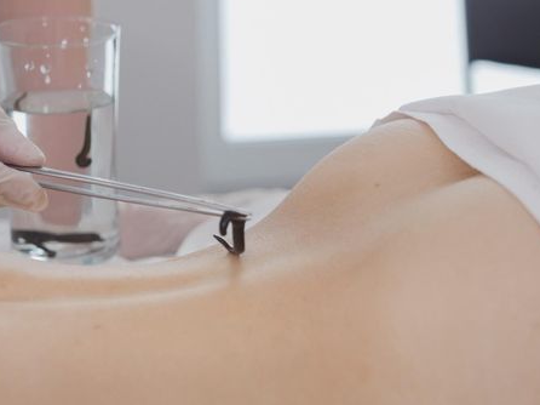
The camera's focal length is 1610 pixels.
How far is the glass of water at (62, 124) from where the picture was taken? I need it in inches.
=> 35.2
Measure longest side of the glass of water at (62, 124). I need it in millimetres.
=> 136
